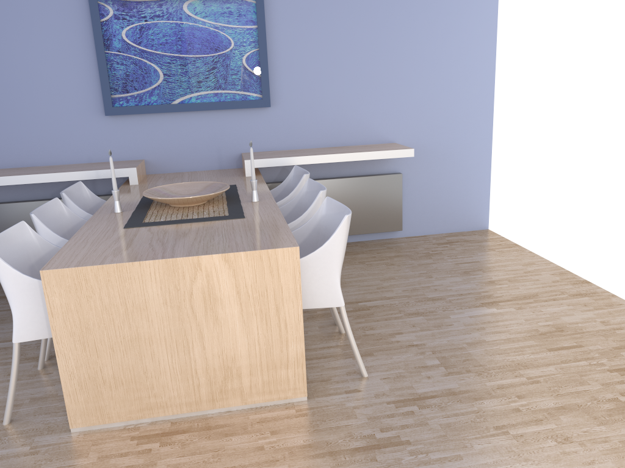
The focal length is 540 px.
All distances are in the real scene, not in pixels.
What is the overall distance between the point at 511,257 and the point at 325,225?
2002 mm

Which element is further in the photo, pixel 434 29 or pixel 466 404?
pixel 434 29

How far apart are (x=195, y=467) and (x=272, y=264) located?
821 mm

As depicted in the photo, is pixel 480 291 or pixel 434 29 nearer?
pixel 480 291

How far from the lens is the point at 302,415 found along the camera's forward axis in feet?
7.56

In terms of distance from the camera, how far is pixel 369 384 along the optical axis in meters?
2.51

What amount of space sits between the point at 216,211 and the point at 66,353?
1067 mm

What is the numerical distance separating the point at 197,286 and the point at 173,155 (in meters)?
2.37

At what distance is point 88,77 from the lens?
160 inches

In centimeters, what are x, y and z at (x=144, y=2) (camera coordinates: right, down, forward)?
(-122, -168, 393)

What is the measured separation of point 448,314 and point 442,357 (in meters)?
0.54

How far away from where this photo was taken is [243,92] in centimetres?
420

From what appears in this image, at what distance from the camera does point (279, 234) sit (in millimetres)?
2400

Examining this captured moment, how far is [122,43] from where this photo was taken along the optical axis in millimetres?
3971

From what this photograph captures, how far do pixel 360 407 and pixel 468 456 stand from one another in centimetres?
51

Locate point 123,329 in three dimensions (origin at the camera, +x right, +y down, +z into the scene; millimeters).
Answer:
(-761, 387, 2181)

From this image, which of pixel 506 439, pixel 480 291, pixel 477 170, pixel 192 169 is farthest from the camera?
pixel 477 170

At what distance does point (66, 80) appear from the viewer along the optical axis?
13.2 ft

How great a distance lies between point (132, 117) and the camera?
4.18 m

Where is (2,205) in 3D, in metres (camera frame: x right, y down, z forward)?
(-2.35, -0.22, 4.11)

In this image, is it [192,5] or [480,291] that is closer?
[480,291]

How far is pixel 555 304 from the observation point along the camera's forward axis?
3.28m

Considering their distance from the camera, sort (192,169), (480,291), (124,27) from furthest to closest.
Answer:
1. (192,169)
2. (124,27)
3. (480,291)
